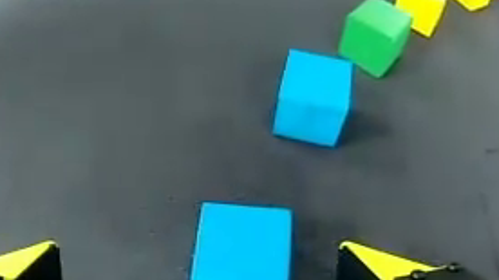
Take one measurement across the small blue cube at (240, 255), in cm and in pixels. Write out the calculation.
True size: about 3.0 cm
Endpoints: (193, 252), (289, 260)
Apparent size = sqrt((289 - 193)^2 + (260 - 252)^2) = 96 px
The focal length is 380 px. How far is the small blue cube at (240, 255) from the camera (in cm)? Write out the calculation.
Distance from the camera = focal length * true size / apparent size = 380 * 3.0 / 96 = 11.9 cm
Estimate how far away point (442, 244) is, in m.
0.14
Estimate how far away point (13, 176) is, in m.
0.17
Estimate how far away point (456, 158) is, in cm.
16.4
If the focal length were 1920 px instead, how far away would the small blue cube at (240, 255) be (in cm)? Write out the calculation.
Distance from the camera = focal length * true size / apparent size = 1920 * 3.0 / 96 = 60.0 cm
